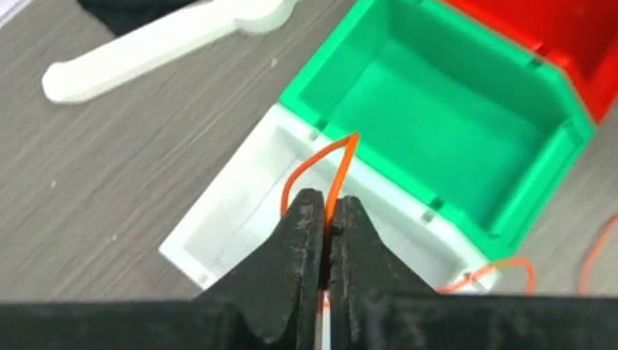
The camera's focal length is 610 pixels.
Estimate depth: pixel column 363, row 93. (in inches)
18.6 inches
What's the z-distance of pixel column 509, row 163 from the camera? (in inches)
17.3 inches
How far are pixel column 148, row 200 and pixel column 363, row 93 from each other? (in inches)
7.4 inches
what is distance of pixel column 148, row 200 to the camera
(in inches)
18.9 inches
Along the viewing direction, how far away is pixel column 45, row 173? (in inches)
19.7 inches
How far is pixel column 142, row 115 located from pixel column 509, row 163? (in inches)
11.5 inches
